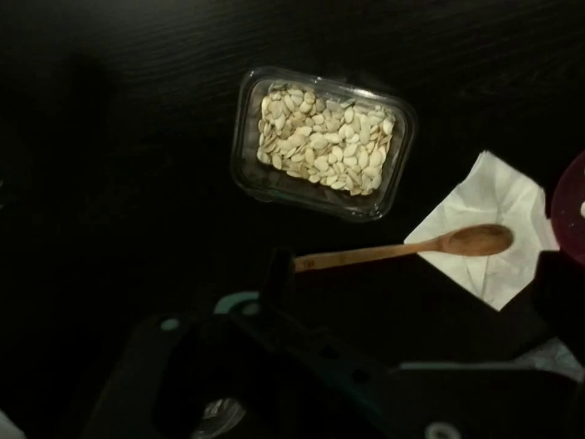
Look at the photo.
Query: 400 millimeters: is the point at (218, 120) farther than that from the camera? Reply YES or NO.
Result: YES
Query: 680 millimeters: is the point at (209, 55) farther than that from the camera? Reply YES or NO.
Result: NO
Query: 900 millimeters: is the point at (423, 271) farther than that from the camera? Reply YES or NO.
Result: NO
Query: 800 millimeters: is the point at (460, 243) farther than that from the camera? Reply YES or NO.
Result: NO
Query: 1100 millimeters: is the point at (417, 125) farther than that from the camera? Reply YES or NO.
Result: NO
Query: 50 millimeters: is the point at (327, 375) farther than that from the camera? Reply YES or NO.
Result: YES
